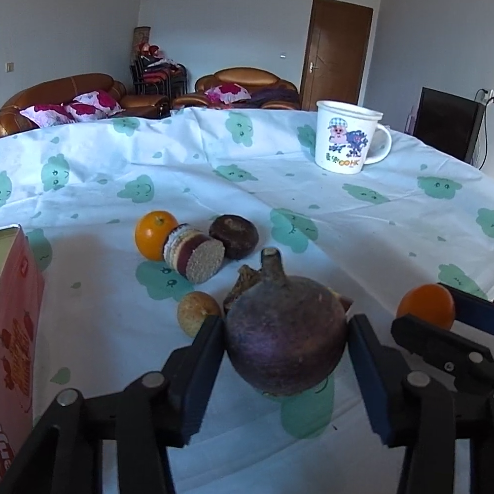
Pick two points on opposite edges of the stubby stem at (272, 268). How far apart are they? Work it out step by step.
Actual size ~ 1.4 cm
Opposite edges: (267, 247), (276, 284)
Size in pixels = sqrt((276 - 267)**2 + (284 - 247)**2) = 38 px
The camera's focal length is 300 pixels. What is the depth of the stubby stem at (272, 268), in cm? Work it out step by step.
Distance = focal length * actual size / size in pixels = 300 * 1.4 / 38 = 11.1 cm
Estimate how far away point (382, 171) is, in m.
0.447
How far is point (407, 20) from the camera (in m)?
2.451
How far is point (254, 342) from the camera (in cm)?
9.9
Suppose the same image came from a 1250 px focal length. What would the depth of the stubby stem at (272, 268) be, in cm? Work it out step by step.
Distance = focal length * actual size / size in pixels = 1250 * 1.4 / 38 = 46.1 cm
